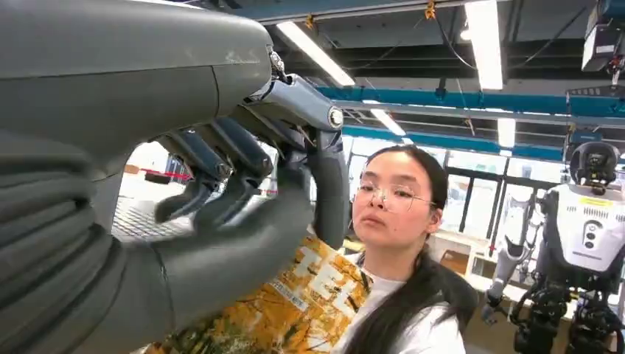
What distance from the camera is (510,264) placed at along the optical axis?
1.72m

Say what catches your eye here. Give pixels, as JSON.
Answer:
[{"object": "card", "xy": [295, 305]}]

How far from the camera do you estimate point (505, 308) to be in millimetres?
1816
